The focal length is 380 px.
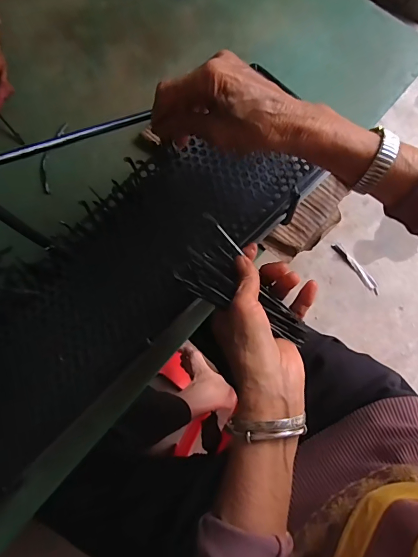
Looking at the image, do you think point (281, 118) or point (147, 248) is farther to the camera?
point (147, 248)

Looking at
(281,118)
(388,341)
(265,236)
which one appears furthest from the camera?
(388,341)

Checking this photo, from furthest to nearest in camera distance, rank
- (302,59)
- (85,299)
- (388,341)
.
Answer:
1. (388,341)
2. (302,59)
3. (85,299)

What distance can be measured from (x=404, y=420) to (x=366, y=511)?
0.149 m

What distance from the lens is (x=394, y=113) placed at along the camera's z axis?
119.3cm

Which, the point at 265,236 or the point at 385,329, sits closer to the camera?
the point at 265,236

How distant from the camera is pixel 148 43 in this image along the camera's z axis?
53.7cm

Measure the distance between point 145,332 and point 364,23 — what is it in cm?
54.0

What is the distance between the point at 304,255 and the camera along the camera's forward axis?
1.080 meters

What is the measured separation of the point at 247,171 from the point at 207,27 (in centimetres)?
28.7

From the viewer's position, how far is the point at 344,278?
3.524 feet

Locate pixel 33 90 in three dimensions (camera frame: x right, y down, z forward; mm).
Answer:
(-245, -262, 527)

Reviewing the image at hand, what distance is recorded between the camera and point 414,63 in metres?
0.533

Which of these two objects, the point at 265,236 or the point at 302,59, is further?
the point at 302,59

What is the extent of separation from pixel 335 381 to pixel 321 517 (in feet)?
0.545

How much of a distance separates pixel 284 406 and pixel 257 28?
53.2cm

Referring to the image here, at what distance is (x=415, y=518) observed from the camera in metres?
0.249

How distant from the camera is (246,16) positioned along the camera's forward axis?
0.552m

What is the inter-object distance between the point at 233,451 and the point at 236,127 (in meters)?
0.257

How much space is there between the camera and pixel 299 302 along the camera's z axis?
35.3 cm

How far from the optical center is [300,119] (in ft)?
0.998

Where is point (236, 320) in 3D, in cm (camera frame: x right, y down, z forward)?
(2.2, 3.4, 30.7)

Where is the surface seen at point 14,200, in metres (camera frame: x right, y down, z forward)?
(-0.243, -0.097, 0.471)
